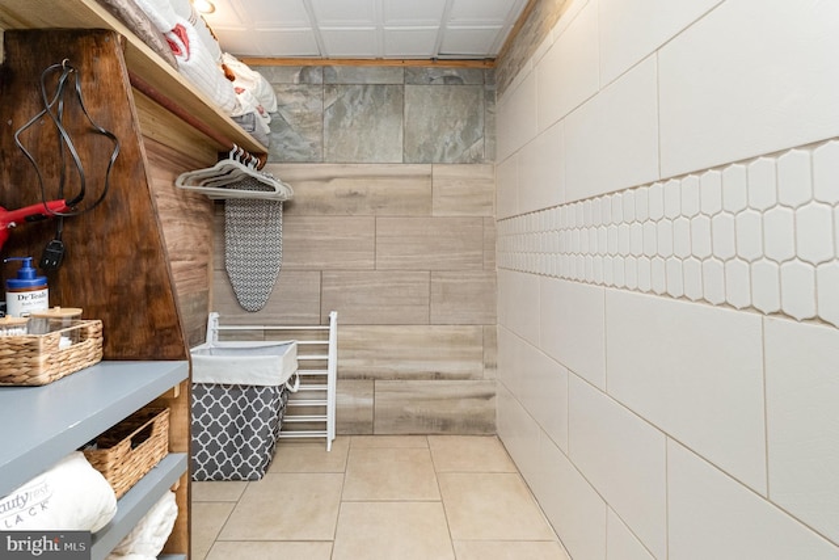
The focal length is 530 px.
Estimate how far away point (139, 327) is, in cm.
130.7
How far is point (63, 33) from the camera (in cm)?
129.5
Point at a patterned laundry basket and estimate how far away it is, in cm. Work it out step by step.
Pixel: (235, 429)
Opposite edges: (206, 479), (261, 386)
Size in the image = √((261 - 206)² + (479 - 386)²) = 108 px
True size ≈ 43.2 cm
Depth = focal length · true size / size in the image = 530 · 43.2 / 108 = 212.0 cm
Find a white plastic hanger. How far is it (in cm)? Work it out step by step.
Pixel: (234, 177)
Opposite edges: (178, 176), (290, 186)
Size in the image = √((290 - 178)² + (186 - 176)²) = 112 px
True size ≈ 45.7 cm
Depth = focal length · true size / size in the image = 530 · 45.7 / 112 = 216.3 cm
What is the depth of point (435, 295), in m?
2.534
